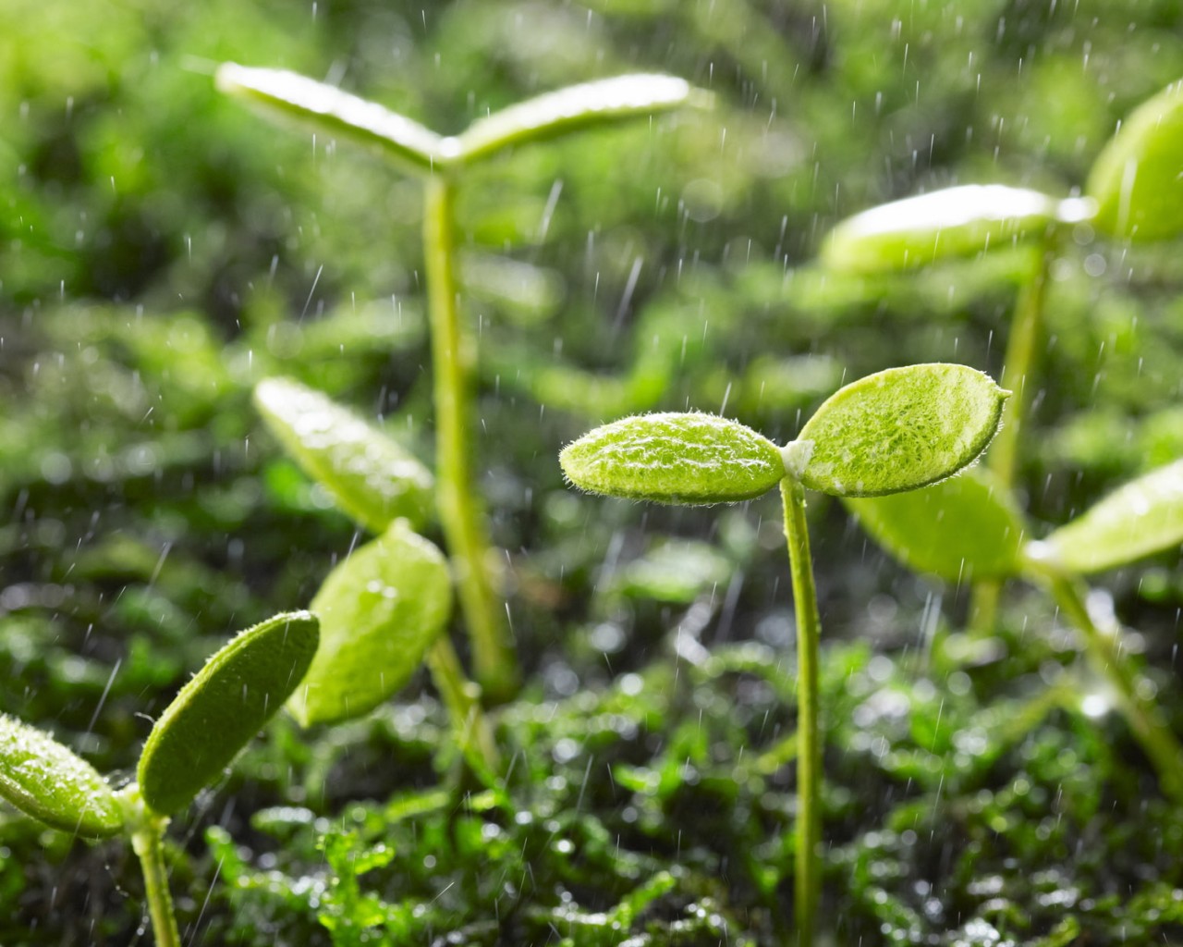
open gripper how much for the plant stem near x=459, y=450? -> 3 millimetres.
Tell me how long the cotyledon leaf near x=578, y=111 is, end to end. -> 19 millimetres.
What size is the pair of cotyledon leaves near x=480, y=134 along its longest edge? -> 37 millimetres.
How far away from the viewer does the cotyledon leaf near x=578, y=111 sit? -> 111 millimetres.
